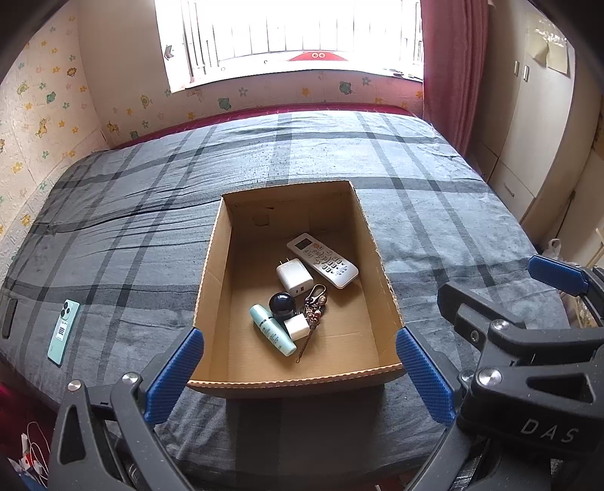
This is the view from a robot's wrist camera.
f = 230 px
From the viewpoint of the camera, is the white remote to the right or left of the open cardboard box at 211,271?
Right.
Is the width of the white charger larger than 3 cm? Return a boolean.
True
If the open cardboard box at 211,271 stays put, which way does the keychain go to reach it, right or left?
Left.
